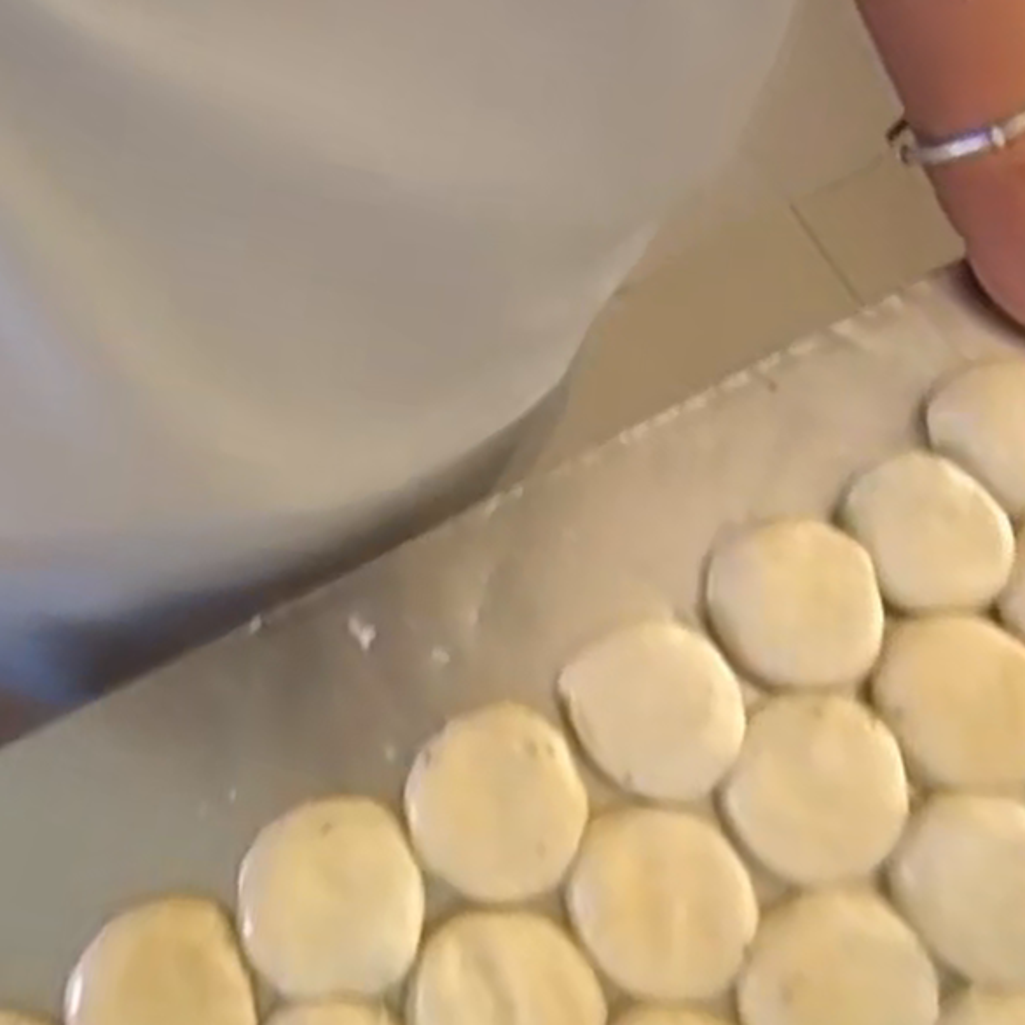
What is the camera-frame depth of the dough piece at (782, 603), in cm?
47.6
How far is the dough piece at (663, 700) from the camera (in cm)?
46.0
